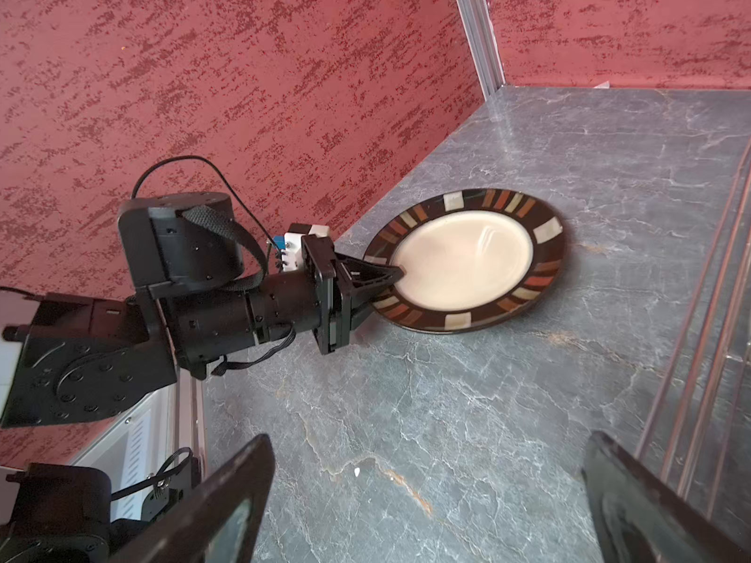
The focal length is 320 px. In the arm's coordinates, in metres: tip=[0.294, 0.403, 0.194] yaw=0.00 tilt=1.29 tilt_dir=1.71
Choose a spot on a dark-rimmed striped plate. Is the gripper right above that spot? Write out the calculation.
Dark-rimmed striped plate: at (527, 209)
Where the gripper would land: (539, 541)
Error right in the image ≈ 0.066 m (as if seen from straight overhead; perspective puts the point's pixel left of the landing spot)
Error up in the image ≈ 0.276 m
Image right, in the arm's axes = (cos(yaw), sin(yaw)) = (cos(0.00), sin(0.00)) = (1.000, 0.000)
Image up, in the arm's axes = (-sin(yaw), cos(yaw)) = (0.000, 1.000)
Move = error right * image right + error up * image up = 0.066 * (1.000, 0.000) + 0.276 * (0.000, 1.000) = (0.066, 0.276) m
New position = tip + move = (0.294, 0.403) + (0.066, 0.276) = (0.360, 0.679) m
Distance to move = sqrt(0.066^2 + 0.276^2) = 0.284 m
Lined up (within 0.02 m)? 0.284 >= 0.02, so no
